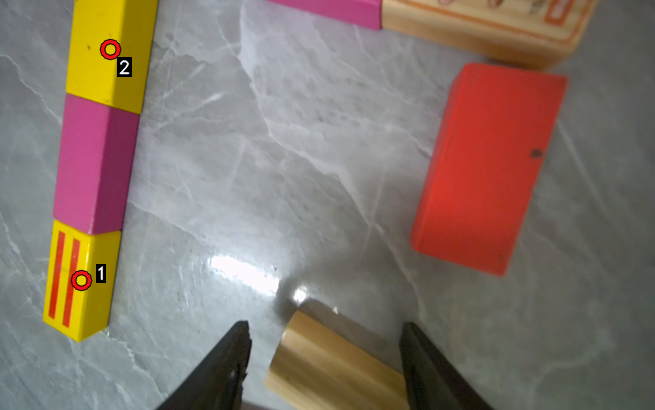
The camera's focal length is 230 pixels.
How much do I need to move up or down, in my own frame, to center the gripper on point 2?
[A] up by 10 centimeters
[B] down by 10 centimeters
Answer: A
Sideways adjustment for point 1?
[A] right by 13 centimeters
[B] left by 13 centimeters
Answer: B
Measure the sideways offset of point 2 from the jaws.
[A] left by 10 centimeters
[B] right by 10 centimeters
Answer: A
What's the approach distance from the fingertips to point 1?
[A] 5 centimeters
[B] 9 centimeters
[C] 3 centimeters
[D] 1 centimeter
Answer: C
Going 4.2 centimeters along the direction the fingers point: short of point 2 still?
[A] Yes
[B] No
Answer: A
